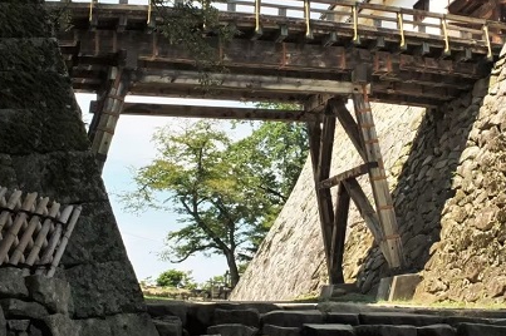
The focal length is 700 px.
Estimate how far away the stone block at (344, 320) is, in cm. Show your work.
Edge pixels: (324, 318), (359, 320)
Actual span ≈ 36.3 cm
Span in pixels = sqrt((359 - 324)^2 + (320 - 318)^2) = 35 px
Distance = focal length * actual span / span in pixels = 700 * 36.3 / 35 = 726.0 cm
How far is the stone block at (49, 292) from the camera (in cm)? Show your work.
Edge pixels: (28, 294), (71, 294)
Actual span ≈ 29.2 cm
Span in pixels = 71 - 28 = 43 px
Distance = focal length * actual span / span in pixels = 700 * 29.2 / 43 = 475.3 cm
